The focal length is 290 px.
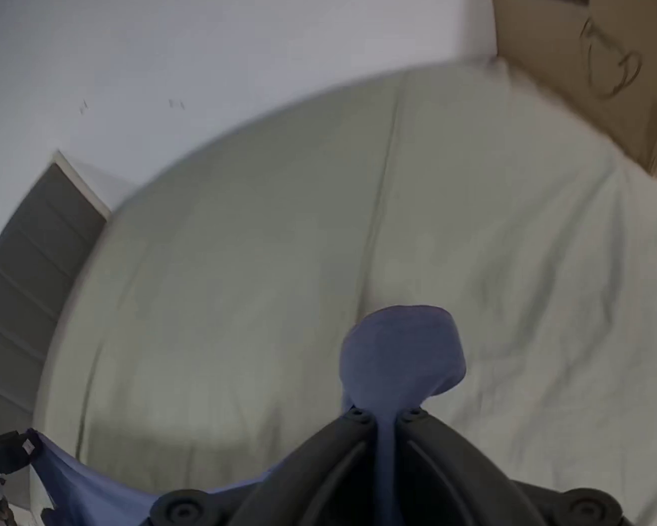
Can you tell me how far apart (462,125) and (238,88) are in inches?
25.47

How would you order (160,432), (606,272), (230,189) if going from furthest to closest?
(230,189) > (160,432) > (606,272)

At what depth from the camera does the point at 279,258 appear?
334 mm

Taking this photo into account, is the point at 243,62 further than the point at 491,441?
Yes

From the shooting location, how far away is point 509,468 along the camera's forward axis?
12.9 cm

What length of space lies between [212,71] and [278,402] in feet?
2.77

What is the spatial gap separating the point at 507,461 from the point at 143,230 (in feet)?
2.55

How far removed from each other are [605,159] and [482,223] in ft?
0.76

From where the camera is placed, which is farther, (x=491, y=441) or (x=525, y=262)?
(x=525, y=262)

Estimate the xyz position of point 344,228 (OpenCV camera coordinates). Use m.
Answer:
(0.018, -0.039, 0.321)

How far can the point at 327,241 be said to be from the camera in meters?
0.32

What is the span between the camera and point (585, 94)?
286 millimetres

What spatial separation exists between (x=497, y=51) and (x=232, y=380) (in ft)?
3.09

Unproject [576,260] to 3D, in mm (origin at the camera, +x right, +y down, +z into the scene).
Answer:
(220, -5, 189)

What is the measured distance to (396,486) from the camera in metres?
0.08

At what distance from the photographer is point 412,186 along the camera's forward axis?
322 mm

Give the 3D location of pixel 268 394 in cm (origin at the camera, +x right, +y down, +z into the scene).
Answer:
(-5.8, 11.6, 23.8)

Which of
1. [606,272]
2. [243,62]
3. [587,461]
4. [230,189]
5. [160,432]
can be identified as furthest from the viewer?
[243,62]

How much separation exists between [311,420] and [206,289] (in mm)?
230

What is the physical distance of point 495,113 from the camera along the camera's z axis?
1.202 ft

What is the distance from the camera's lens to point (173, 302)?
37.9 cm

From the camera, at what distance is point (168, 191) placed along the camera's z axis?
2.269ft
